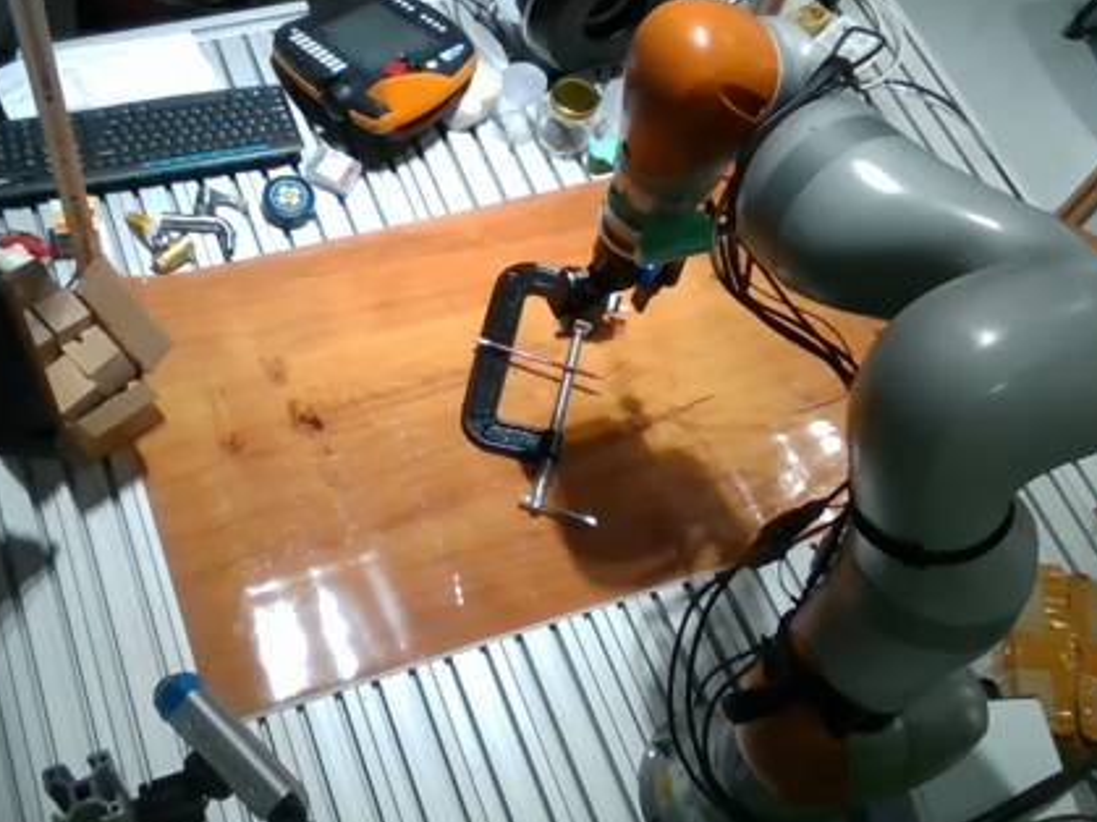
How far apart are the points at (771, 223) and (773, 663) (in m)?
0.348
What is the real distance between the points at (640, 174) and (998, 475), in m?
0.464
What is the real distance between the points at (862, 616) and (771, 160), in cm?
33.9
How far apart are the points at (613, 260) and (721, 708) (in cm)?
45.5
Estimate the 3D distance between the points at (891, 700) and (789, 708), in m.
0.080
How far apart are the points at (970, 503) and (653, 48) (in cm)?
45.1
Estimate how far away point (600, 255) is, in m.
1.211
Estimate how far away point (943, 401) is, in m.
0.694
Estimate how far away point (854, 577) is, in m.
0.870
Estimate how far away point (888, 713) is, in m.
0.891
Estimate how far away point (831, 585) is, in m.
0.907
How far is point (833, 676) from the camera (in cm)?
90.1
